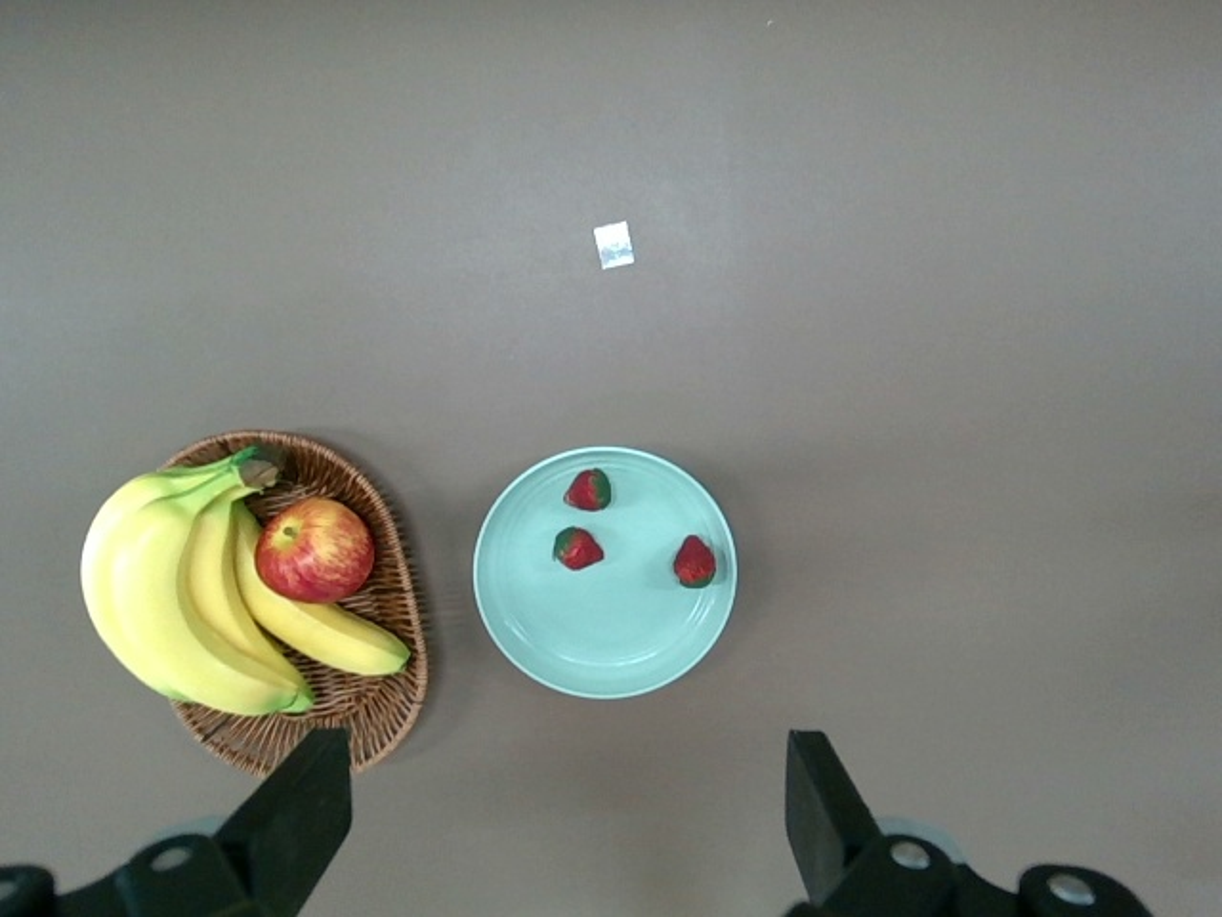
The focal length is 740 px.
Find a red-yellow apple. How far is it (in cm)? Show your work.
Position in the image: (316, 549)
Opposite edges: (266, 526), (367, 576)
Size in pixels = sqrt((367 - 266)^2 + (576 - 526)^2) = 113 px
True size ≈ 7.6 cm
Distance = focal length * true size / size in pixels = 740 * 7.6 / 113 = 49.8 cm
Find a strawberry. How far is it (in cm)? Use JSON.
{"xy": [575, 549], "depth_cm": 54.9}
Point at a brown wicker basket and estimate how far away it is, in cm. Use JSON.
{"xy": [375, 707], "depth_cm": 58.4}
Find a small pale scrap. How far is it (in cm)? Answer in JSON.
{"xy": [613, 239], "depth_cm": 53.6}
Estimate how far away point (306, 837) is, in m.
0.13
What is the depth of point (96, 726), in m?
0.60
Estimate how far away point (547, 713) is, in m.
0.60
